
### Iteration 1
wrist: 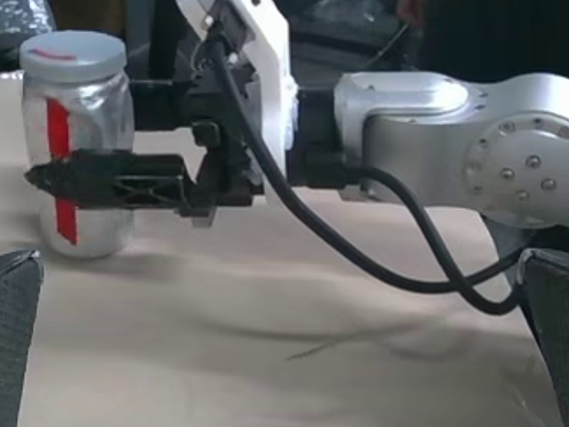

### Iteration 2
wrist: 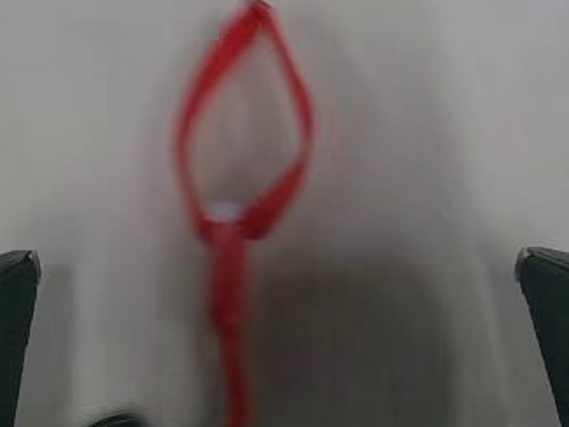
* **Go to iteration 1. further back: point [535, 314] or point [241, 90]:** point [241, 90]
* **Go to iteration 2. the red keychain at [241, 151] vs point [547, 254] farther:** the red keychain at [241, 151]
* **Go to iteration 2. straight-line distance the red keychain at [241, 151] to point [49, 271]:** 1.5 inches
